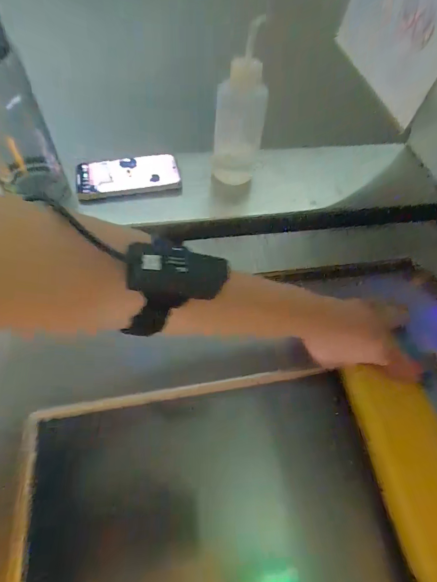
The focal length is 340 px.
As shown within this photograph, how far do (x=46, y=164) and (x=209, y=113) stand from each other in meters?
0.259

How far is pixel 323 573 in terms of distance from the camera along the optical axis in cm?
40.7

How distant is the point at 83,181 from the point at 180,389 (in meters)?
0.354

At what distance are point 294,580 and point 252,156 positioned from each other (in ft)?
1.964

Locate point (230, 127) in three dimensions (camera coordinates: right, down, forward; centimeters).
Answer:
(2.0, -26.4, 54.2)

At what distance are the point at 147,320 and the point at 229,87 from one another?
356mm

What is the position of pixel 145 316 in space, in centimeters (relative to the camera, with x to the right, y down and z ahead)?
(-6.0, 2.1, 27.8)

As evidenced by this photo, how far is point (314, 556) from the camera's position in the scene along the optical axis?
1.371 feet

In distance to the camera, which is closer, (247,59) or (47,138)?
(247,59)

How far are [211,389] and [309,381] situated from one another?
0.128 m

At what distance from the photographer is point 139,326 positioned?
0.951 feet

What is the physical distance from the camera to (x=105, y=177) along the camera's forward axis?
0.530 m

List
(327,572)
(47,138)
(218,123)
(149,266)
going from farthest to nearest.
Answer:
(218,123) > (47,138) > (327,572) > (149,266)

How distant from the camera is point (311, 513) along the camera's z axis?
43.6cm

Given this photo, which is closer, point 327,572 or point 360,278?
point 327,572

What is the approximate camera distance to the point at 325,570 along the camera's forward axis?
1.335 ft

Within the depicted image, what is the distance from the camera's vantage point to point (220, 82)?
0.456 metres

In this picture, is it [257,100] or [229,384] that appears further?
[257,100]

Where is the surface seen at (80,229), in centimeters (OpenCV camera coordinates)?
(-9.2, -4.1, 22.5)

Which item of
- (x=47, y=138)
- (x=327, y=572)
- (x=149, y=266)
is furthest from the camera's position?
(x=47, y=138)

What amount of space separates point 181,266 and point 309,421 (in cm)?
31.8

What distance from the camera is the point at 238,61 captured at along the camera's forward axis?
1.400 feet

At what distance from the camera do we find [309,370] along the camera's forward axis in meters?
0.430
